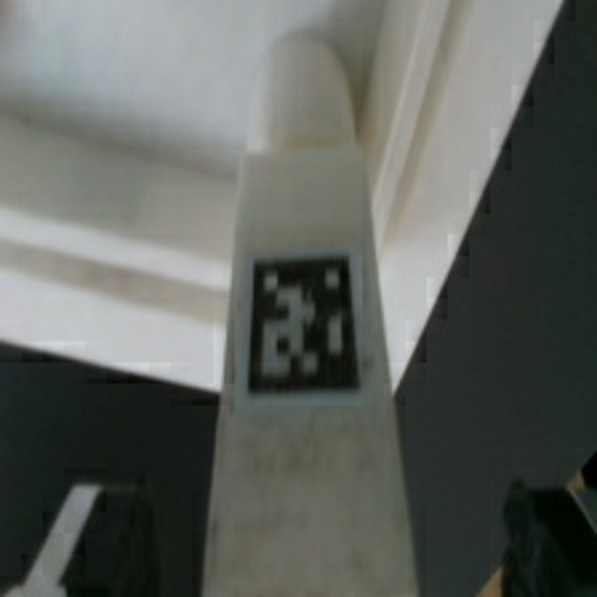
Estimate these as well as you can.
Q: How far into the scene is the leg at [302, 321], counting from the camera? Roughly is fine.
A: The depth is 8 cm.
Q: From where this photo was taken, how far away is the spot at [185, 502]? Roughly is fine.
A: Depth: 24 cm.
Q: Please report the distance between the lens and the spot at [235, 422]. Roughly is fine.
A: Close to 7 cm.
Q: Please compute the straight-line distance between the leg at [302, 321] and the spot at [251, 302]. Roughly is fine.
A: 1 cm
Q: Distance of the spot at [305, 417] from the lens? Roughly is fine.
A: It's 7 cm away.
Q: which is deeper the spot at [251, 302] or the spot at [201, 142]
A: I'd go with the spot at [201, 142].
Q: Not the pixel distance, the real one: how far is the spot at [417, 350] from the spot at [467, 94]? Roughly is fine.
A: Around 10 cm.
